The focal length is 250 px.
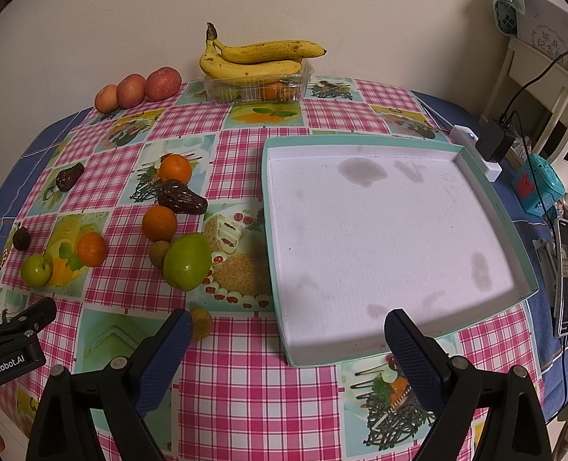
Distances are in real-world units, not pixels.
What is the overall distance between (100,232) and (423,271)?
36.0 centimetres

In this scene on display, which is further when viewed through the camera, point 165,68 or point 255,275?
point 165,68

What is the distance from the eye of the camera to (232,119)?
0.343 m

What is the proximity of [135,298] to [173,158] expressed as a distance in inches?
6.10

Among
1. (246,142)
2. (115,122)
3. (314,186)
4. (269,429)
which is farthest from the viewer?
(115,122)

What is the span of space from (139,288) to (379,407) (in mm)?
235

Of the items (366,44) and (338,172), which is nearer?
(338,172)

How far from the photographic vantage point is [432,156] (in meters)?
0.300

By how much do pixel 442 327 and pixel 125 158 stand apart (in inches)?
17.96

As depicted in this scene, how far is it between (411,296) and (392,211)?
9.5 centimetres

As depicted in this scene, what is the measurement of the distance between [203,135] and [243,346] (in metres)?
0.283

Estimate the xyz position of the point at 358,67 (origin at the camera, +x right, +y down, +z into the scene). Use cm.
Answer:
(16.6, -37.0, 45.0)

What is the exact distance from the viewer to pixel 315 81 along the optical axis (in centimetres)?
45.1

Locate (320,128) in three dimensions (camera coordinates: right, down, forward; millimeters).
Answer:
(51, -145, 326)

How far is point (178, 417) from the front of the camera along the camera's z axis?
138 mm

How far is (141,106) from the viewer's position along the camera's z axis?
16.57 inches

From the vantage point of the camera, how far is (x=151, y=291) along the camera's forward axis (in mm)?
200

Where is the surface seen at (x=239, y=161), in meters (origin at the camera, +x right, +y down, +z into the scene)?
(-0.056, -0.086, 0.296)

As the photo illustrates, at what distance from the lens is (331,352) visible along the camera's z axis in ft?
0.570

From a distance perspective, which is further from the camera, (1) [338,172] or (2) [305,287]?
(1) [338,172]

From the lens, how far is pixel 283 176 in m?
0.274

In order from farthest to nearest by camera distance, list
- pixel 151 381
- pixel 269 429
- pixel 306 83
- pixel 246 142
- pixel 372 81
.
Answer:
pixel 372 81 → pixel 306 83 → pixel 246 142 → pixel 269 429 → pixel 151 381

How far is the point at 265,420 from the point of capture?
0.142m
